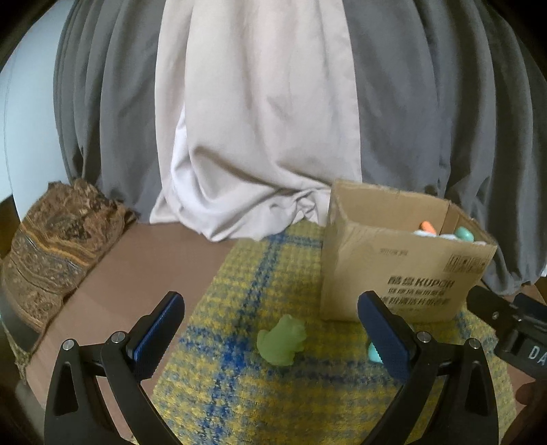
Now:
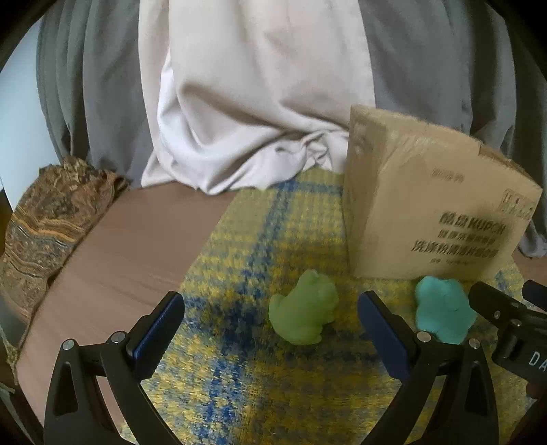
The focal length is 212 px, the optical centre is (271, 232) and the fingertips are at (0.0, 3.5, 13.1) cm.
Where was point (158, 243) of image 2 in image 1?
[168, 281]
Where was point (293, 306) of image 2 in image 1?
[274, 339]
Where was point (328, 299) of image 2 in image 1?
[298, 336]
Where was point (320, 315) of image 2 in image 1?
[293, 346]
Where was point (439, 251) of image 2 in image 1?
[391, 302]
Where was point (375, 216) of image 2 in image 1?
[336, 280]
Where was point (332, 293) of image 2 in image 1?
[301, 332]
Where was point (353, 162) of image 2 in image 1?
[329, 228]
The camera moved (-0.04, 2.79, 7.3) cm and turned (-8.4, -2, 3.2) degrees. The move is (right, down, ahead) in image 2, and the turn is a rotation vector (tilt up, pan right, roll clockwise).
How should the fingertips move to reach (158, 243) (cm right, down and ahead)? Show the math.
Same point in image 1: (168, 281)
Lens distortion: noticeable, but triangulation still works here
Without the rotation = (168, 281) rotated by (8.4, 2, -3.2) degrees = (181, 254)
Parallax in x = 181 − 158 = 23 px
Pixels from centre = 181 − 271 = -90 px
Depth = (focal length × move right − pixels from centre × move ahead) / parallax = (212 × (-0.04) − (-90) × 7.3) / 23 = (-8.48 − (-657)) / 23 = 648.52 / 23 = 28.2 cm
Right of the camera ≈ -16.9 cm
Down from the camera ≈ 1.7 cm
From the fingertips = (right, down, depth) − fingertips = (-16.9, 1.7, 28.2) − (0.0, 3.5, 13.1) = (-16.9, -1.8, 15.1) cm
Between the fingers? no
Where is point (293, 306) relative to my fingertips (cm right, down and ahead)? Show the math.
Same point in image 1: (274, 339)
Lens distortion: small
Without the rotation = (274, 339) rotated by (8.4, 2, -3.2) degrees = (286, 302)
Parallax in x = 286 − 293 = -7 px, too small to triangulate
Estimated depth ≈ 15.6 cm
Right of the camera ≈ 1.7 cm
Down from the camera ≈ 5.8 cm
From the fingertips = (right, down, depth) − fingertips = (1.7, 5.8, 15.6) − (0.0, 3.5, 13.1) = (1.7, 2.3, 2.5) cm
Between the fingers? no
